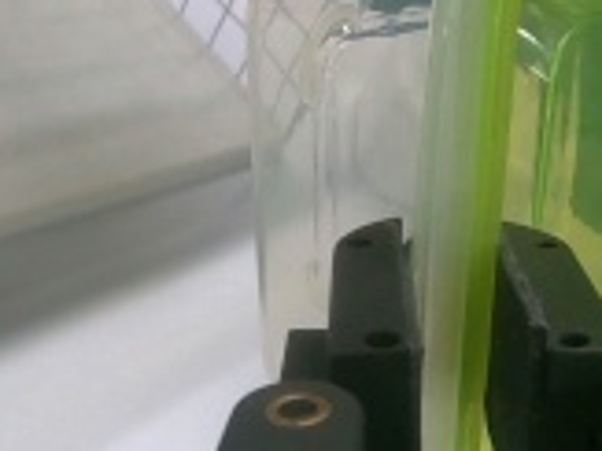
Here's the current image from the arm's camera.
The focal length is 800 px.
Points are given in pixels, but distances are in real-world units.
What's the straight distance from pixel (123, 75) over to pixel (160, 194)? approx 70 mm
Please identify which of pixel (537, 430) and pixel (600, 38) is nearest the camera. Pixel (537, 430) is the nearer one.
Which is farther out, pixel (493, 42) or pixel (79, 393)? Pixel (79, 393) is further.
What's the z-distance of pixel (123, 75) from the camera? Close to 417 mm.
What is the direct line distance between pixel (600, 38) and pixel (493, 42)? Around 96 mm, point to point.
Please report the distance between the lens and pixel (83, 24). Approximately 433 mm.
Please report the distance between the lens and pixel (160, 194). Its depth is about 386 mm.
